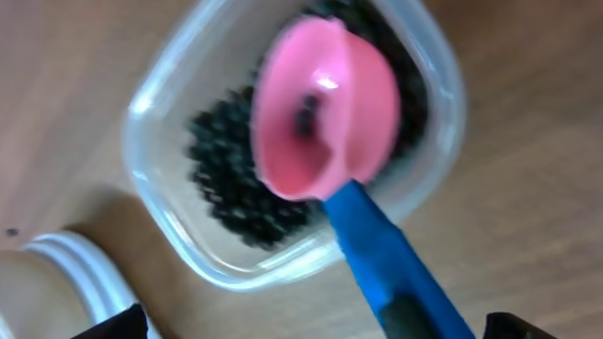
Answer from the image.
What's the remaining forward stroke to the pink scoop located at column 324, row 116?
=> approximately 0.090 meters
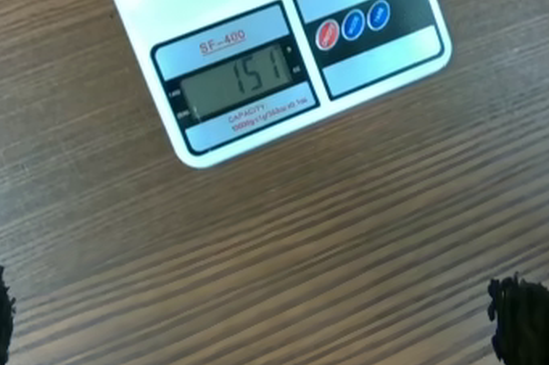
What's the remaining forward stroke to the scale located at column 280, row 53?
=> approximately 0.172 meters
